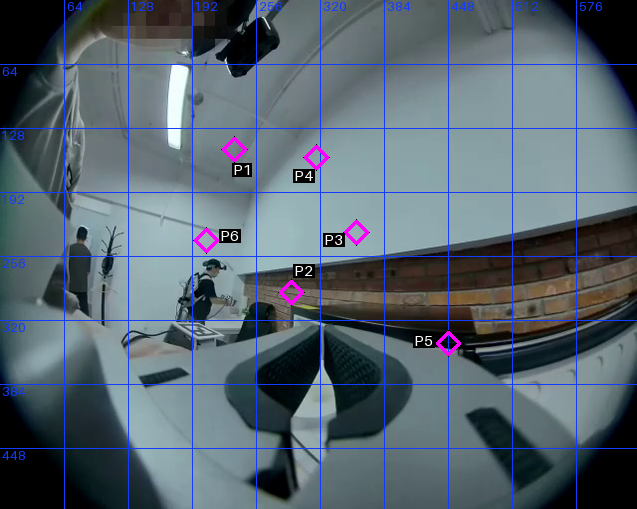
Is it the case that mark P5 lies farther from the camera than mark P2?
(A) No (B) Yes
(A)

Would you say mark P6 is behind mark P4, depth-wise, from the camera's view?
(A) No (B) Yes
(B)

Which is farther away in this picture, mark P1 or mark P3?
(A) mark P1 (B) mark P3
(A)

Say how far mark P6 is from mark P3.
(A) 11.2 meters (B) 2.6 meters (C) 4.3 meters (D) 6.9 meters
(B)

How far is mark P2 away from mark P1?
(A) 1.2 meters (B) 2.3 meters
(B)

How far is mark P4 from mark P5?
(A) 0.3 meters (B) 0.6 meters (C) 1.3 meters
(C)

